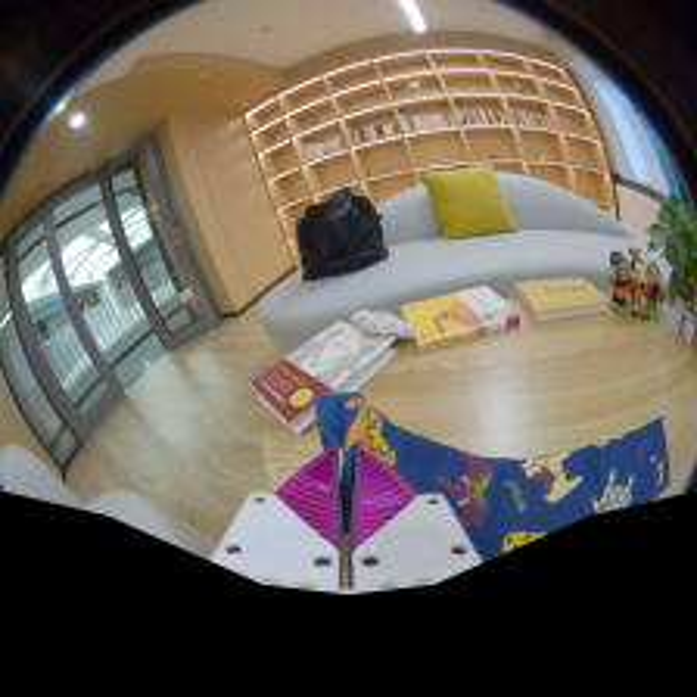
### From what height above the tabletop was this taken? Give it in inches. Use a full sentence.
The camera is 10.6 inches above the tabletop.

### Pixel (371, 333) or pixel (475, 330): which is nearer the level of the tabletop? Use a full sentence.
The one that's lower is pixel (475, 330).

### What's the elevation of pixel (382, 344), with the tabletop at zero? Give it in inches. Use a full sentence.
Relative to the tabletop, the height of pixel (382, 344) is 1.6 inches.

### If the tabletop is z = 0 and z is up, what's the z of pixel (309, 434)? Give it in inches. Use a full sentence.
Pixel (309, 434) is 0.0 inches above the tabletop.

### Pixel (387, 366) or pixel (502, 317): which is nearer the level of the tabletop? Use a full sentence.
Of pixel (387, 366) and pixel (502, 317), pixel (387, 366) is lower.

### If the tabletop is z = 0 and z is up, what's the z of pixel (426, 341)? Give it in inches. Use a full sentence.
Relative to the tabletop, the height of pixel (426, 341) is 0.8 inches.

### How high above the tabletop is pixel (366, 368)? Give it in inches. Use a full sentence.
Measured up from the tabletop, pixel (366, 368) is at 0.8 inches.

